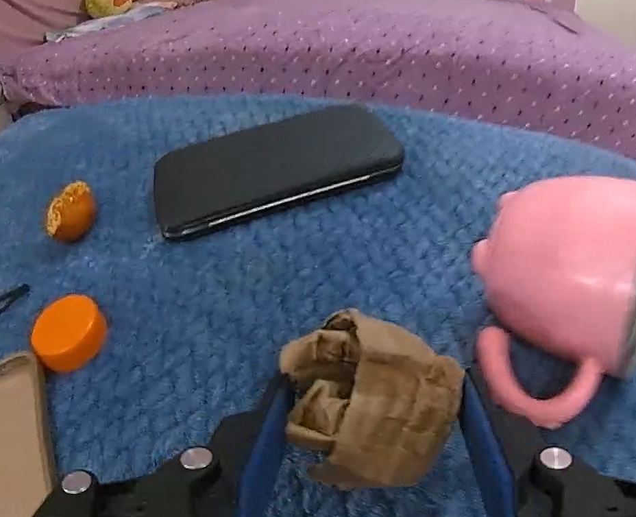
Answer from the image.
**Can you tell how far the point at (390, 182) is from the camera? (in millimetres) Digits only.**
254

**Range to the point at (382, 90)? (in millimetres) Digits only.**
810

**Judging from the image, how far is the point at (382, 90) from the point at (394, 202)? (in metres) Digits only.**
0.656

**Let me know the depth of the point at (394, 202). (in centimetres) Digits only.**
23.8

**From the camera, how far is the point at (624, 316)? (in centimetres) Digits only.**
10.5

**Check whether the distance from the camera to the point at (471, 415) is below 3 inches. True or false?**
False

